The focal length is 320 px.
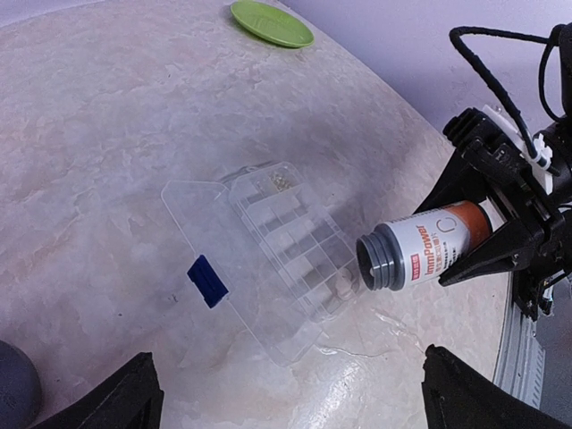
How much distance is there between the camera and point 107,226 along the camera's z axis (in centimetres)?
19.0

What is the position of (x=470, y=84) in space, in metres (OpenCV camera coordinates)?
(0.372, -0.265, 0.528)

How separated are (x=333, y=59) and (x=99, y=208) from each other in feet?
1.521

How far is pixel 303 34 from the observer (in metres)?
0.483

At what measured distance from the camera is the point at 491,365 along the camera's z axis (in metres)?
0.280

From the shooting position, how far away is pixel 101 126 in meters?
0.227

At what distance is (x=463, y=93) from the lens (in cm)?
54.7

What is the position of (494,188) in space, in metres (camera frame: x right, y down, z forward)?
(0.157, -0.020, 0.203)

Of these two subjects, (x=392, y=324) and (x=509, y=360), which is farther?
(x=509, y=360)

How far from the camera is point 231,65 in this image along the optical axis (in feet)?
1.161

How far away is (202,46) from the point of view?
1.158ft

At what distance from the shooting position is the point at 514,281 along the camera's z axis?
39.0cm

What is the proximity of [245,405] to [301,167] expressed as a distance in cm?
21.7

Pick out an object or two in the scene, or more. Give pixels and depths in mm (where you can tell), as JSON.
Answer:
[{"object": "supplement bottle", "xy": [427, 254], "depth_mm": 195}, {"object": "desk", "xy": [107, 134], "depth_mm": 227}, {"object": "pills", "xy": [278, 181], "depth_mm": 282}, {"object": "clear pill box", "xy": [308, 259]}]

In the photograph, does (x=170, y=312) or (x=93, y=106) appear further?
(x=93, y=106)

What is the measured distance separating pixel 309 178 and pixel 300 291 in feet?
0.386

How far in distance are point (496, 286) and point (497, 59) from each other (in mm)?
433

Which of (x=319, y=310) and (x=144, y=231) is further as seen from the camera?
(x=319, y=310)
